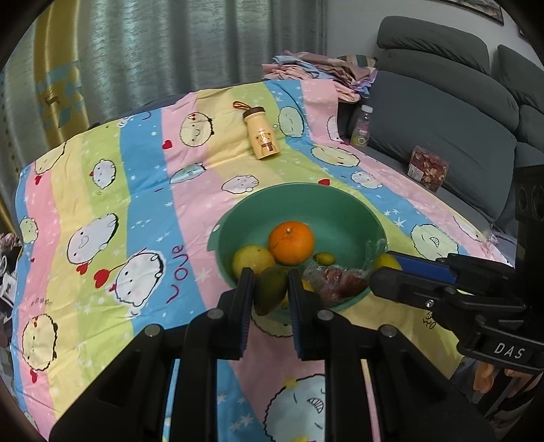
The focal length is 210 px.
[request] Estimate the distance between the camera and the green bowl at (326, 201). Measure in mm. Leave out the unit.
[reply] 311
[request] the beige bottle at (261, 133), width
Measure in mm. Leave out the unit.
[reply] 68
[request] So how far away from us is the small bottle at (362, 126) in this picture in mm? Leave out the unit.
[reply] 629
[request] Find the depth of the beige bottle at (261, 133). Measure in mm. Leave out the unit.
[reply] 502
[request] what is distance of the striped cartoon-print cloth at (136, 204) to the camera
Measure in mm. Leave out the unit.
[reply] 424
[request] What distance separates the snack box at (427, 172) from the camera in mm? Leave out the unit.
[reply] 478
